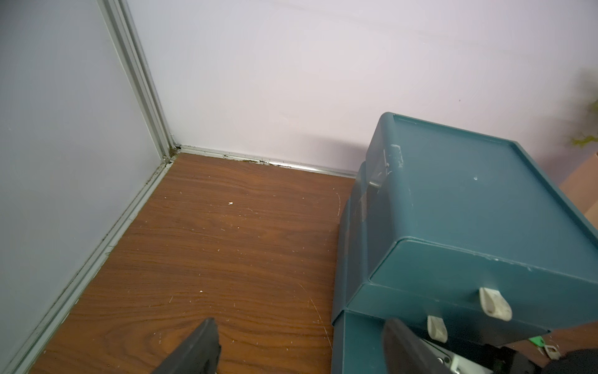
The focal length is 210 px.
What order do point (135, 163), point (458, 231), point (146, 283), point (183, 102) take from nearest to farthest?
1. point (458, 231)
2. point (146, 283)
3. point (135, 163)
4. point (183, 102)

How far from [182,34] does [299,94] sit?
0.244 meters

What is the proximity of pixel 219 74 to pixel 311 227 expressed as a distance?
357 mm

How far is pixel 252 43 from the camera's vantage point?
0.397 meters

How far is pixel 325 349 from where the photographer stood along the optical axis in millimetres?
298

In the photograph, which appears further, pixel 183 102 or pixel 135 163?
pixel 183 102

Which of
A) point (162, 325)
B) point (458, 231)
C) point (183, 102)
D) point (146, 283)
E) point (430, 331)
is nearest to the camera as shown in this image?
point (458, 231)

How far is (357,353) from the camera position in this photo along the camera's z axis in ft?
0.775

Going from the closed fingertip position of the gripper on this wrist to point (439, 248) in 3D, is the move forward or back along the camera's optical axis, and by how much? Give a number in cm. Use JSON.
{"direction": "forward", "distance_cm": 6.2}

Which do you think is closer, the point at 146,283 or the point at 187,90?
the point at 146,283

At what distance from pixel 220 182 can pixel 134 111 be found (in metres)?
0.211

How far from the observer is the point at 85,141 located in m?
0.342

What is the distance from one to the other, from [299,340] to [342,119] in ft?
1.361

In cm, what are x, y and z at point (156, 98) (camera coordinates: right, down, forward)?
(-31.8, -21.8, 46.6)

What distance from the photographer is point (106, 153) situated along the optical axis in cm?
38.1

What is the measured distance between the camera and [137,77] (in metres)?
0.415

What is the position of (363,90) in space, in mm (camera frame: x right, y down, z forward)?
(133, -218, 434)

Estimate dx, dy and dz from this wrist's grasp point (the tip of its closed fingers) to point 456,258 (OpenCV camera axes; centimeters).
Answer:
(12.1, -1.1, 6.5)

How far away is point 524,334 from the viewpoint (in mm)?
212

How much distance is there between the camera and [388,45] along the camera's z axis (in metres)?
0.378

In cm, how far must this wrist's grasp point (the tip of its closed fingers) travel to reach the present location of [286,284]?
26.8

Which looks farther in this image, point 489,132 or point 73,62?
point 489,132

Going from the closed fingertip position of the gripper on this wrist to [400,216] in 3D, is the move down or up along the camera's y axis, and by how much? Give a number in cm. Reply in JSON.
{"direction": "up", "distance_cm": 4.0}

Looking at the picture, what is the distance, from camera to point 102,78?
35.6cm

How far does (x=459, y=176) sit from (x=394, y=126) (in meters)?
0.092

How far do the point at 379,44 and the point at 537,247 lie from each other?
1.211 ft

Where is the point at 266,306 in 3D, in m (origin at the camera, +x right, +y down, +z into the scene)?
(-0.050, 0.150, 0.324)
